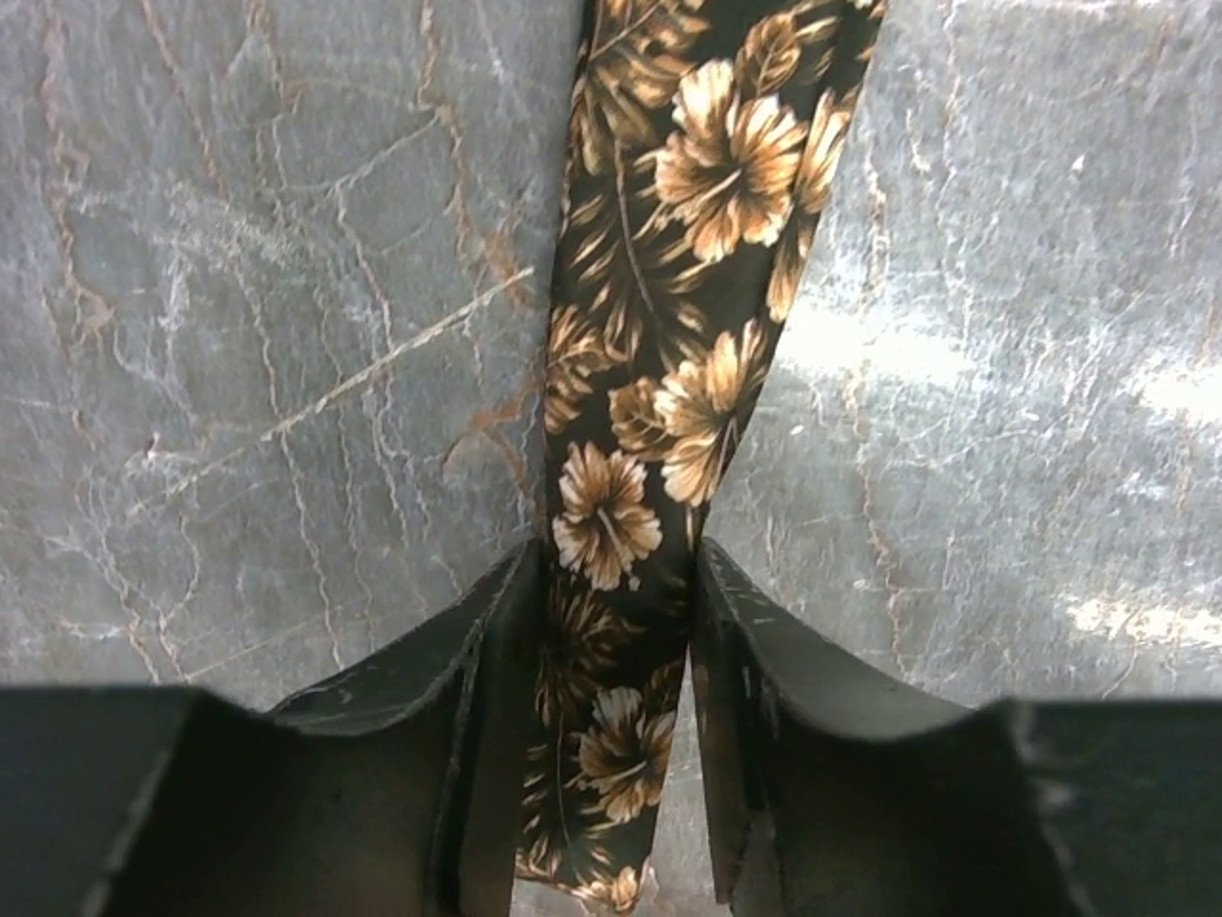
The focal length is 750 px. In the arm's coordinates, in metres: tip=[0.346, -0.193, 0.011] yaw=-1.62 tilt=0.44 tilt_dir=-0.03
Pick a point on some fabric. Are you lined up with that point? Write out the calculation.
Fabric: pixel (715, 106)
Spot straight below the gripper: (613, 554)
Error right in the picture ≈ 0.015 m
Error up in the picture ≈ 0.081 m
Picture right, in the arm's axes = (cos(yaw), sin(yaw)) = (cos(-1.62), sin(-1.62)) = (-0.049, -0.999)
Picture up, in the arm's axes = (-sin(yaw), cos(yaw)) = (0.999, -0.049)
Move = error right × picture right + error up × picture up = 0.015 × (-0.049, -0.999) + 0.081 × (0.999, -0.049) = (0.080, -0.019) m
New position = tip + move = (0.346, -0.193) + (0.080, -0.019) = (0.426, -0.212) m
Length of the move = √(0.080² + (-0.019)²) = 0.082 m
Lined up (within 0.02 m)? 0.082 ≥ 0.02, so no
